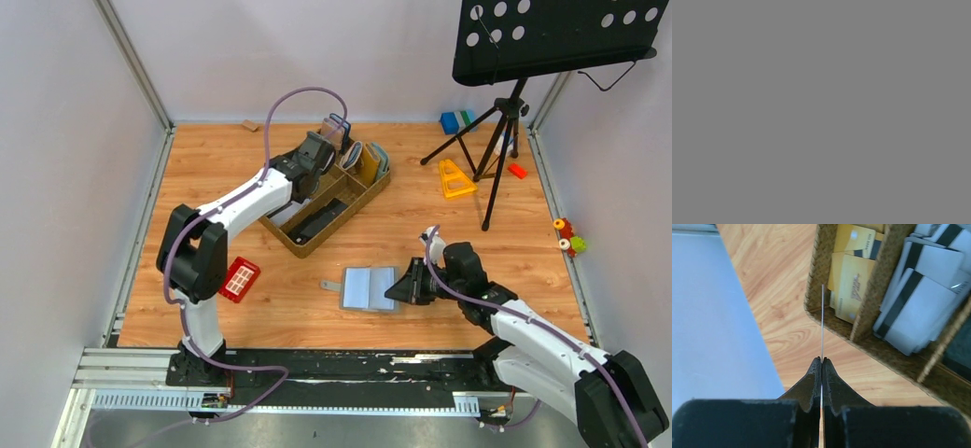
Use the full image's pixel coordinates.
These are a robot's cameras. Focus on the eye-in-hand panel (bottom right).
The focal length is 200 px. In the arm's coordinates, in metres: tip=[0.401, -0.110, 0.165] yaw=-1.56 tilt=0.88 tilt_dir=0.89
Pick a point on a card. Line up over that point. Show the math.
Card: pixel (822, 317)
Where the gripper would land: (896, 325)
Gap right in the picture ≈ -0.088 m
Gap up in the picture ≈ -0.003 m
Picture right, in the arm's axes = (cos(yaw), sin(yaw)) = (cos(-1.56), sin(-1.56)) = (0.011, -1.000)
Picture up, in the arm's axes = (-sin(yaw), cos(yaw)) = (1.000, 0.011)
Move = gap right × picture right + gap up × picture up = -0.088 × (0.011, -1.000) + (-0.003) × (1.000, 0.011) = (-0.004, 0.088) m
Target = tip + move = (0.401, -0.110) + (-0.004, 0.088) = (0.397, -0.022) m
Length of the move = √((-0.004)² + 0.088²) = 0.088 m
Lined up already (within 0.02 m)? 0.088 ≥ 0.02, so no
